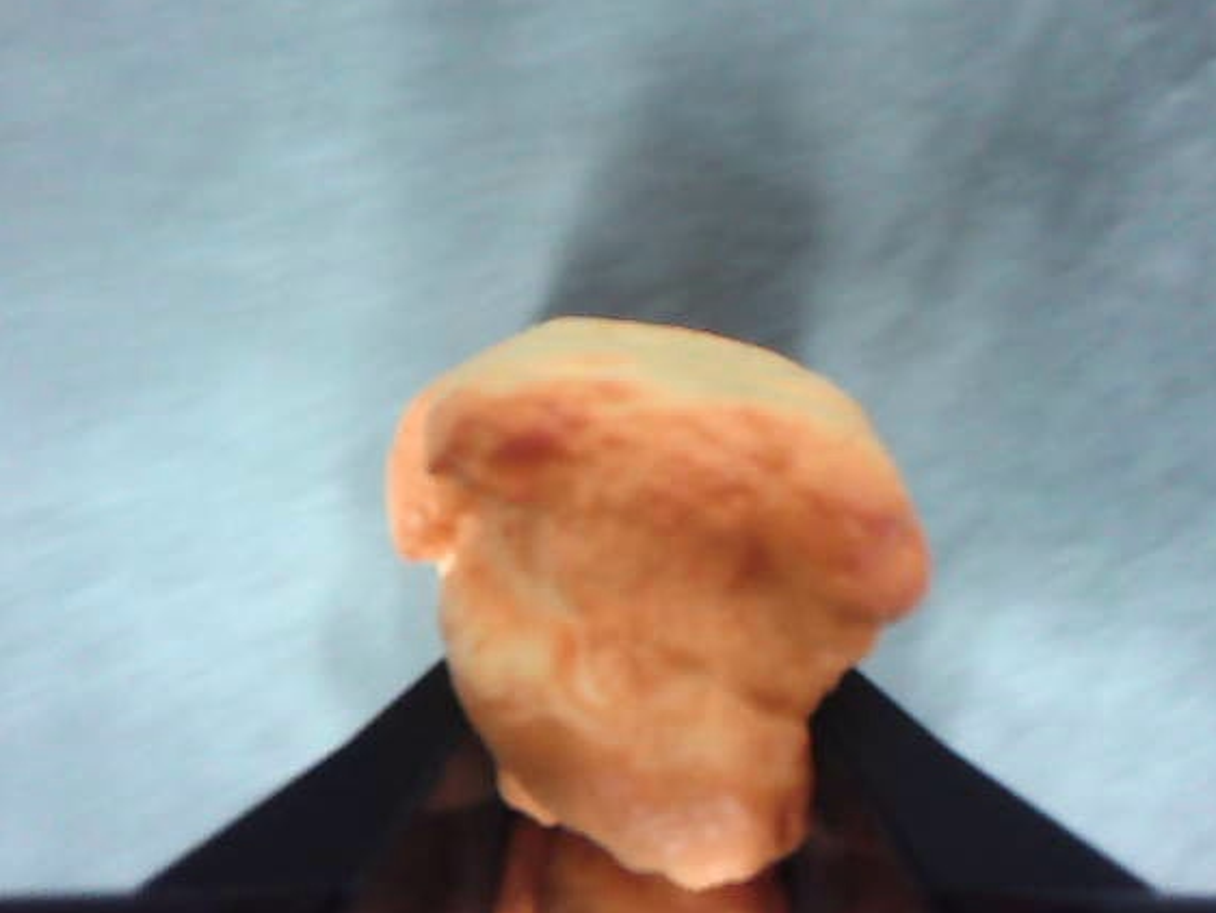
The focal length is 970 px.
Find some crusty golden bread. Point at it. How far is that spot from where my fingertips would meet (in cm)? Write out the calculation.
Where the fingertips would meet: at (644, 629), depth ≈ 12.3 cm
Crusty golden bread: at (669, 528), depth ≈ 8.0 cm
Forward = object depth − fingertip depth = 8.0 − 12.3 = -4.3 cm
Right of the fingertips ≈ 0.2 cm
Down from the fingertips ≈ -1.9 cm
Distance = √(forward² + right² + down²) = √((-4.3)² + 0.2² + (-1.9)²) = 4.7 cm
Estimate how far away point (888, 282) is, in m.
0.124
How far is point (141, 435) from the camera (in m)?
0.150
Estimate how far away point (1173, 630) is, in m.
0.132
